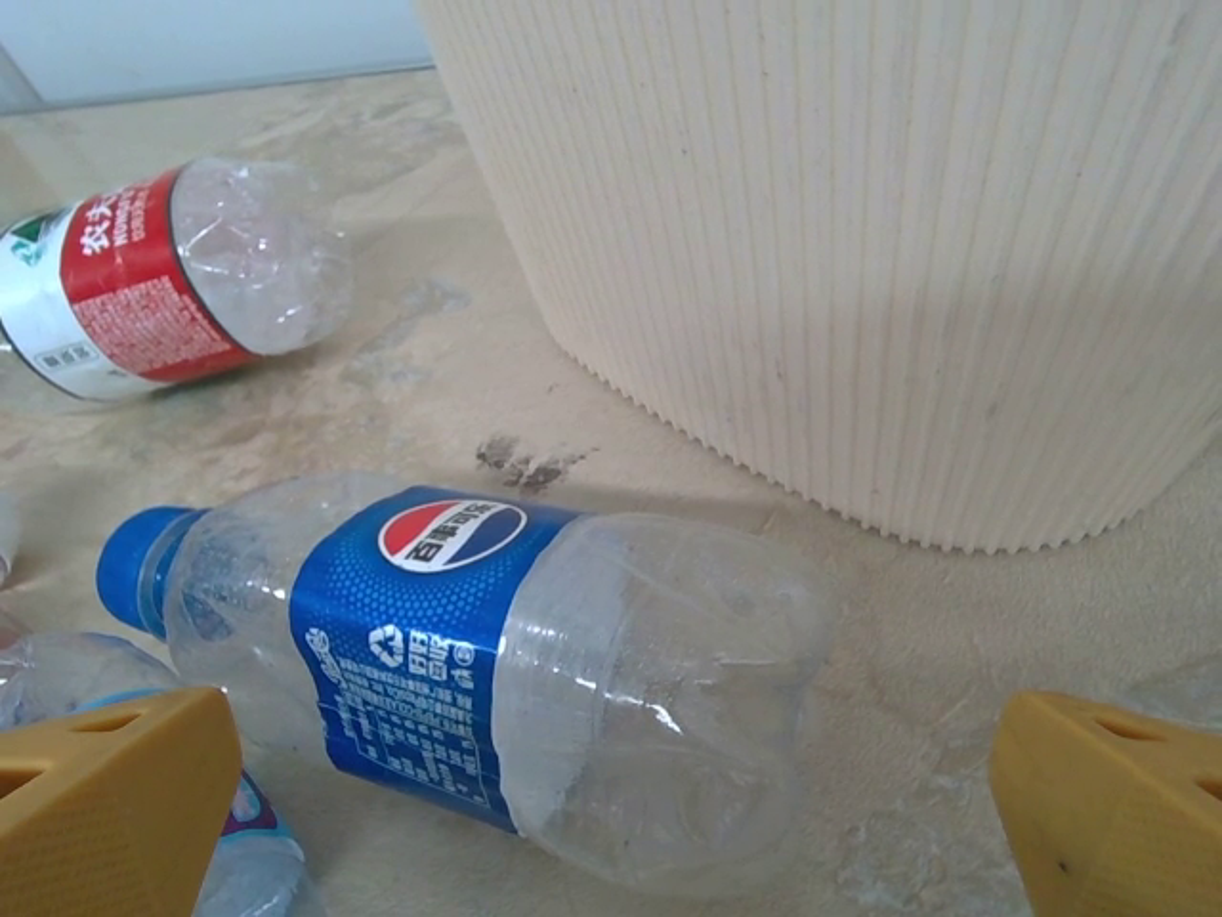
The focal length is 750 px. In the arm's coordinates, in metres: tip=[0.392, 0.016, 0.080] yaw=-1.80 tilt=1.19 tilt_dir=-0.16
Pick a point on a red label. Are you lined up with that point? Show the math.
Red label: at (172, 277)
Where the gripper would land, going straight down: (642, 798)
Gap right in the picture ≈ -0.129 m
Gap up in the picture ≈ 0.137 m
Picture right, in the arm's axes = (cos(yaw), sin(yaw)) = (cos(-1.80), sin(-1.80)) = (-0.227, -0.974)
Picture up, in the arm's axes = (-sin(yaw), cos(yaw)) = (0.974, -0.227)
Move = gap right × picture right + gap up × picture up = -0.129 × (-0.227, -0.974) + 0.137 × (0.974, -0.227) = (0.163, 0.095) m
New position = tip + move = (0.392, 0.016) + (0.163, 0.095) = (0.555, 0.111) m
Length of the move = √(0.163² + 0.095²) = 0.189 m
Lined up (within 0.02 m)? 0.189 ≥ 0.02, so no
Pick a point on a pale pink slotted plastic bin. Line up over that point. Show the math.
Pale pink slotted plastic bin: at (860, 249)
Where the gripper would land, going straight down: (642, 798)
Gap right in the picture ≈ 0.042 m
Gap up in the picture ≈ 0.067 m
Picture right, in the arm's axes = (cos(yaw), sin(yaw)) = (cos(-1.80), sin(-1.80)) = (-0.227, -0.974)
Picture up, in the arm's axes = (-sin(yaw), cos(yaw)) = (0.974, -0.227)
Move = gap right × picture right + gap up × picture up = 0.042 × (-0.227, -0.974) + 0.067 × (0.974, -0.227) = (0.056, -0.056) m
New position = tip + move = (0.392, 0.016) + (0.056, -0.056) = (0.448, -0.040) m
Length of the move = √(0.056² + (-0.056)²) = 0.079 m
Already lined up (within 0.02 m)? 0.079 ≥ 0.02, so no
